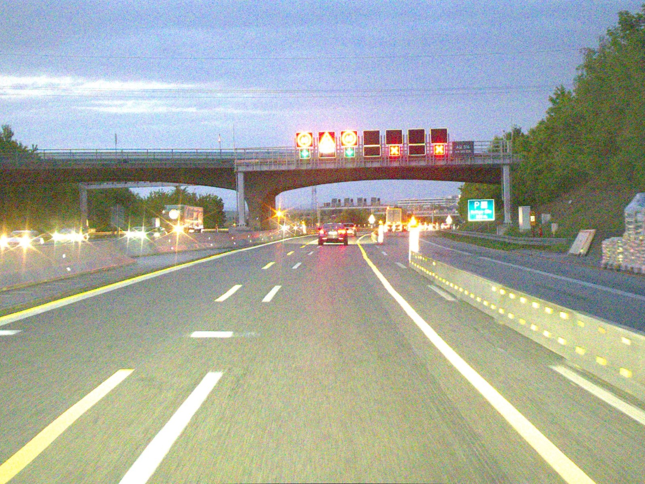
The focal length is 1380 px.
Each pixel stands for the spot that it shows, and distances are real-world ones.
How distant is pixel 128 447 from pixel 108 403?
226 cm

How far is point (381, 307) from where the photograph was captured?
24.2 meters

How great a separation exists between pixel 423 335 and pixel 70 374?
5.94 meters

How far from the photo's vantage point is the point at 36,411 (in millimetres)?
11035

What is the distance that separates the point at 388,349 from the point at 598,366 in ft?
11.0

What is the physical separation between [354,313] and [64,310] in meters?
4.88

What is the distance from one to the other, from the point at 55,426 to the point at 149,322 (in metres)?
10.1

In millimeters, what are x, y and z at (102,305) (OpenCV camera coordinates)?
(-3850, 1111, 24190)

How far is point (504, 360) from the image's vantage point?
15.1 meters

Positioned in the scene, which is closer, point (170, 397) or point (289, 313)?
point (170, 397)

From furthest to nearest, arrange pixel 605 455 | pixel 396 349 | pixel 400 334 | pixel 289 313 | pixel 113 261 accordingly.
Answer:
pixel 113 261 > pixel 289 313 > pixel 400 334 > pixel 396 349 > pixel 605 455

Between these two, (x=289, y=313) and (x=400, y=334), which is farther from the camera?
(x=289, y=313)

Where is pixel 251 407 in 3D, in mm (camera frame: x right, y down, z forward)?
(-582, 1349, 11344)

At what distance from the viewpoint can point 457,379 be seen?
13.4 meters

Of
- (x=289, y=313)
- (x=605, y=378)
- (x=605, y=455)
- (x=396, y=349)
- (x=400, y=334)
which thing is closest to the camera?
(x=605, y=455)

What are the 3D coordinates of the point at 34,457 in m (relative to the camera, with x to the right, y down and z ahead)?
(-1.85, 1.38, 8.89)

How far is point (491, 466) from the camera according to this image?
8591 millimetres

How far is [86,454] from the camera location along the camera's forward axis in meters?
8.96

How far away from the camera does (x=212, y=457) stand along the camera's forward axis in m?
8.88

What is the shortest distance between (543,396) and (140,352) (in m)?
5.50

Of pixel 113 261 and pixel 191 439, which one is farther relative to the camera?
pixel 113 261

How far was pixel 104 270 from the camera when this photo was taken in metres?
37.3

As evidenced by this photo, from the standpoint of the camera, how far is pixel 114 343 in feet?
56.1
